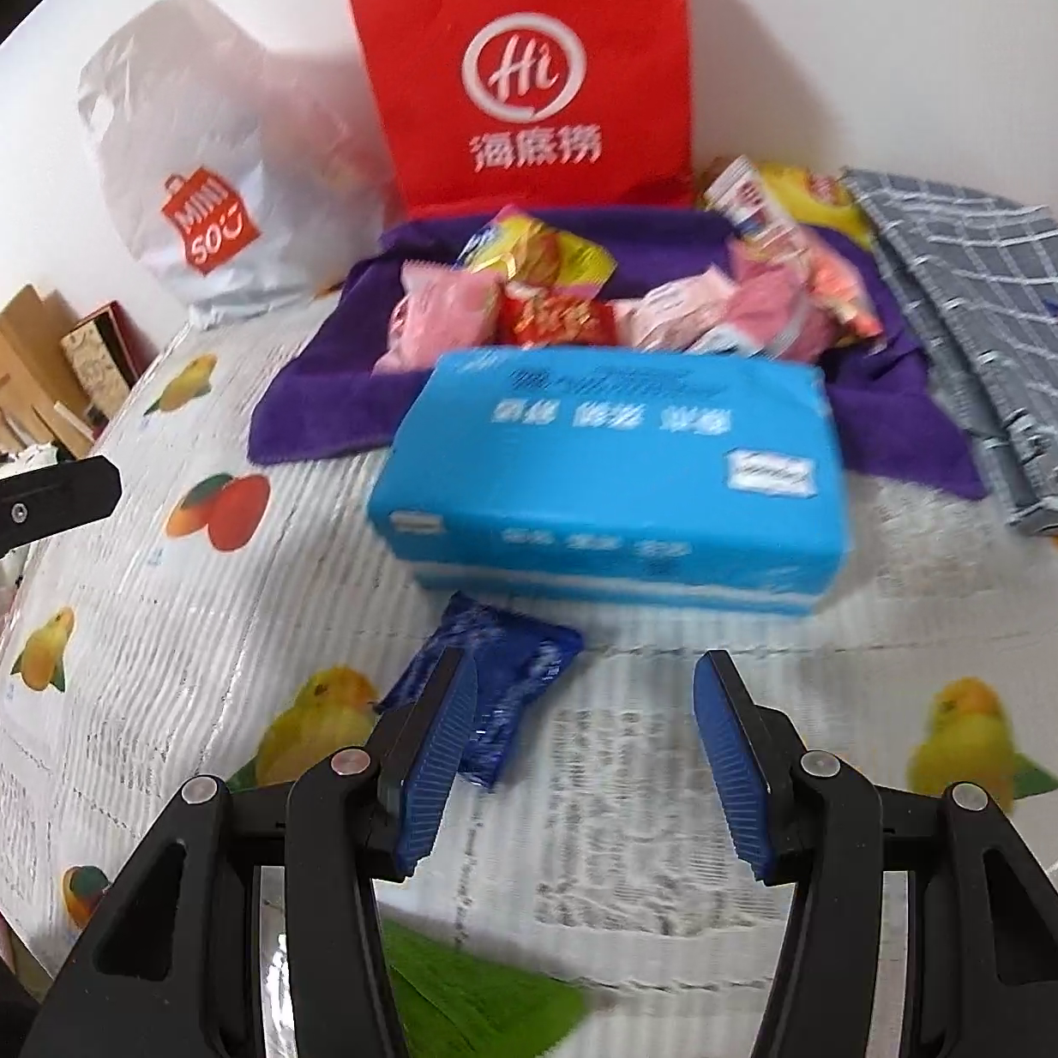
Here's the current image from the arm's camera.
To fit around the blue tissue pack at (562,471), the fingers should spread 9.2 centimeters.
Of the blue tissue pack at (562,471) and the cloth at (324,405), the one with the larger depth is the cloth.
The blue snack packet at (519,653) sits 16.8 centimeters from the camera.
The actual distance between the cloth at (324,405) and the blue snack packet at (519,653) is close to 16.7 centimeters.
